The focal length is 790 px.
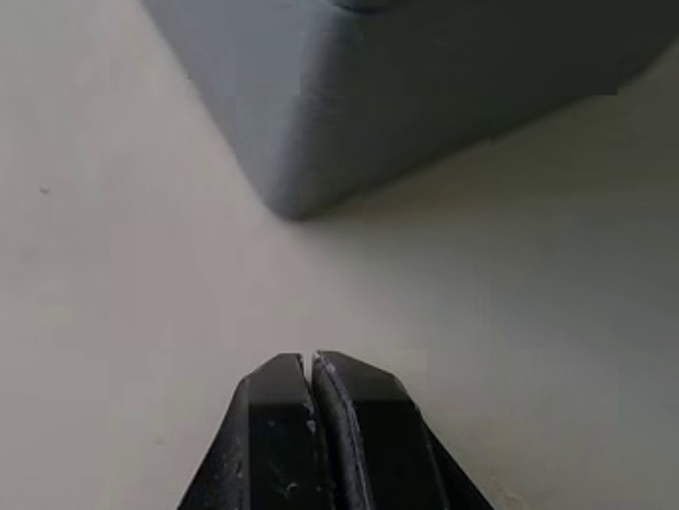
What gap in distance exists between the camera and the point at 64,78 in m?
0.12

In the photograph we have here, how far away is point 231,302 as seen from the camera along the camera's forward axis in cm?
10.8

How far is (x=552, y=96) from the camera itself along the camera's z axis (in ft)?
0.42

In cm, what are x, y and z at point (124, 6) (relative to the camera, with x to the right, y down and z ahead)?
(-3.6, -4.1, 13.0)

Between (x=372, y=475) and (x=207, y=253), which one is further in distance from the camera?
(x=207, y=253)

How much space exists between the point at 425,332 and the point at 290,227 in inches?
0.96

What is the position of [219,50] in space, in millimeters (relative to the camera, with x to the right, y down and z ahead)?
(-17, -29, 112)

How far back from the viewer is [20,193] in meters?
0.11

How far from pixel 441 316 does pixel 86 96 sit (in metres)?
0.06

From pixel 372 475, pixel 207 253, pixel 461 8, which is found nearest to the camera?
pixel 372 475

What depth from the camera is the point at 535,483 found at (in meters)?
0.10

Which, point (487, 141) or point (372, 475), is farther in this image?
point (487, 141)

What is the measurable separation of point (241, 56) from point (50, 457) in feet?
0.19

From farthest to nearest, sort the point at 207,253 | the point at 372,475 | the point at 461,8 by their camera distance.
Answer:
the point at 207,253, the point at 461,8, the point at 372,475

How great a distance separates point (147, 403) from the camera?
98 millimetres

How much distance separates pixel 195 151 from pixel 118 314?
28 mm

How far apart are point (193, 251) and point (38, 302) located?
23 millimetres

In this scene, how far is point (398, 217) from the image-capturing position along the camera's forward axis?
0.12 m

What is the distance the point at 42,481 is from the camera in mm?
90

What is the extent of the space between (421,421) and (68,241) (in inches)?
2.32

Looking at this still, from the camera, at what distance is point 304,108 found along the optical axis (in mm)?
95

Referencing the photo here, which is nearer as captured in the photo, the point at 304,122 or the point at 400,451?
the point at 400,451

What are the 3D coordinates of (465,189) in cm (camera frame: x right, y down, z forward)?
(1.9, -1.0, 12.6)
